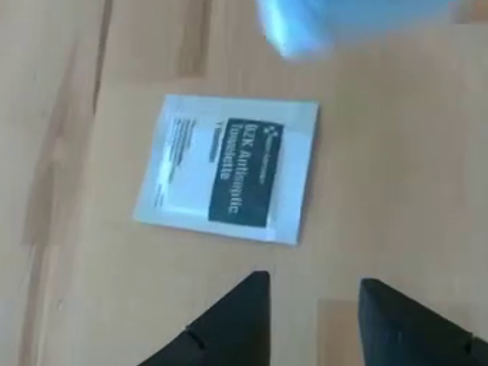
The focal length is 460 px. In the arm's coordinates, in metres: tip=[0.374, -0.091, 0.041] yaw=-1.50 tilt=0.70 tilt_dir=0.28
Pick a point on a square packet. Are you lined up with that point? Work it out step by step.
Square packet: pixel (228, 170)
Going straight down, the gripper lands at: (322, 314)
Offset right in the image ≈ -0.030 m
Offset up in the image ≈ 0.048 m
Image right, in the arm's axes = (cos(yaw), sin(yaw)) = (cos(-1.50), sin(-1.50)) = (0.071, -0.997)
Image up, in the arm's axes = (-sin(yaw), cos(yaw)) = (0.997, 0.071)
Move = offset right × image right + offset up × image up = -0.030 × (0.071, -0.997) + 0.048 × (0.997, 0.071) = (0.046, 0.033) m
New position = tip + move = (0.374, -0.091) + (0.046, 0.033) = (0.420, -0.058) m
Length of the move = √(0.046² + 0.033²) = 0.057 m
Lined up (within 0.02 m)? 0.057 ≥ 0.02, so no
